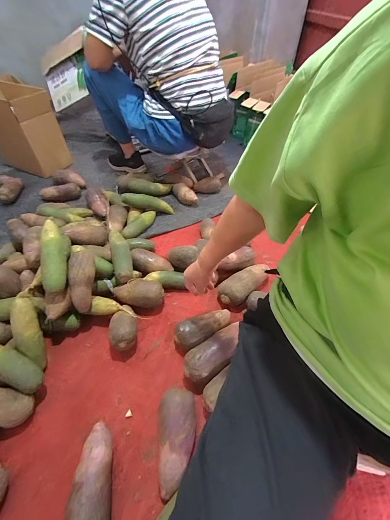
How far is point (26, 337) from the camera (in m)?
0.572
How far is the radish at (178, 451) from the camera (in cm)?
50.2
